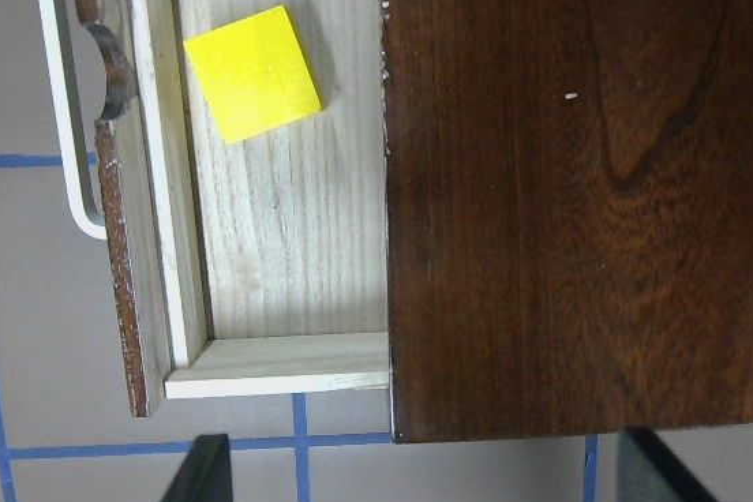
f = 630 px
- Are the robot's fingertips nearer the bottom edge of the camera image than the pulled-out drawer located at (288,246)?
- yes
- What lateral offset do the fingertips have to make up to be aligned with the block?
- 0.066 m left
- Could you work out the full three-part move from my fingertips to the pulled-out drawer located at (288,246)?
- 0.060 m left; 0.019 m up; 0.198 m forward
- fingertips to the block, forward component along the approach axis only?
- 0.140 m
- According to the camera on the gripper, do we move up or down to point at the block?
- up
